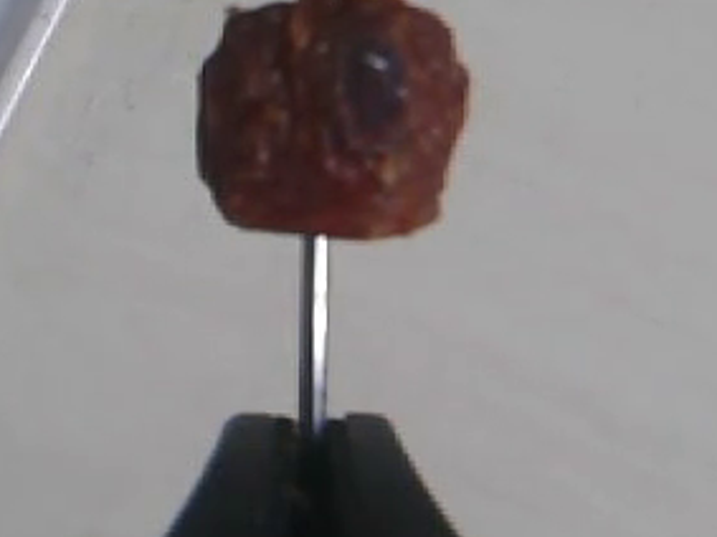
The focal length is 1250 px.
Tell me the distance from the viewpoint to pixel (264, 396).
The camera is 33cm from pixel (264, 396).
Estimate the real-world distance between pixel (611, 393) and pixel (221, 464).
Around 23cm, point to point.
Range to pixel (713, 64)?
32cm or so.
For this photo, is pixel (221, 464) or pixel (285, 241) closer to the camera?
Pixel (221, 464) is the nearer one.
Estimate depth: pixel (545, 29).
33cm.
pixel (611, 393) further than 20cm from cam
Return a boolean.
True
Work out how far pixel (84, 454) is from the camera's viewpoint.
About 34cm.
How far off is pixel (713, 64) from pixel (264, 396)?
Roughly 14cm in a straight line.
